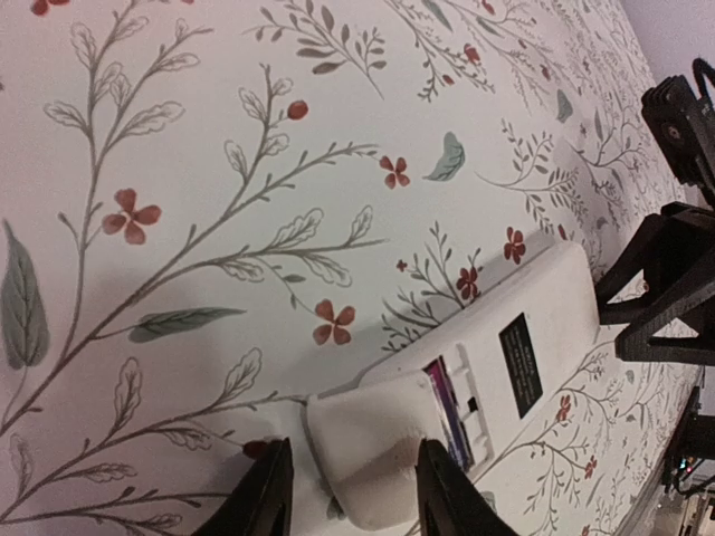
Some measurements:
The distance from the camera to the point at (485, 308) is 12.2 cm.
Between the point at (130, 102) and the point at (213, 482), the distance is 10.4 cm.
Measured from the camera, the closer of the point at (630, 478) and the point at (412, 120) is the point at (412, 120).
